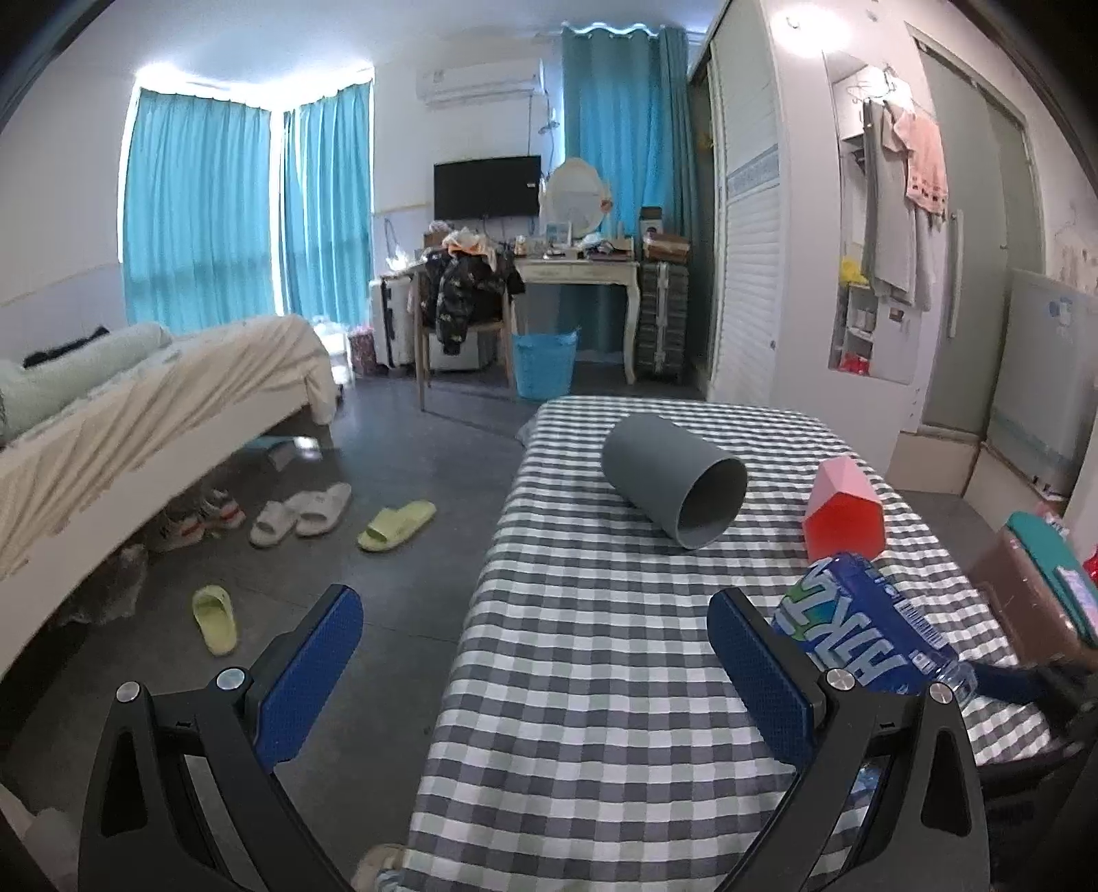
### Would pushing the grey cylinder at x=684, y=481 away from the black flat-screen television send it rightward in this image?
Yes

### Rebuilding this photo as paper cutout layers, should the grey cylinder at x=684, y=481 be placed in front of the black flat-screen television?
Yes

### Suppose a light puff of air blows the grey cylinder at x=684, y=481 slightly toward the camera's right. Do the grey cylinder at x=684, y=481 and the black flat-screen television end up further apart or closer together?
Further apart

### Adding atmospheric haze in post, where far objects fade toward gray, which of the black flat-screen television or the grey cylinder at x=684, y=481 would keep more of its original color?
The grey cylinder

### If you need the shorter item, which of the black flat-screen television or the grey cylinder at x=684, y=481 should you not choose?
The black flat-screen television

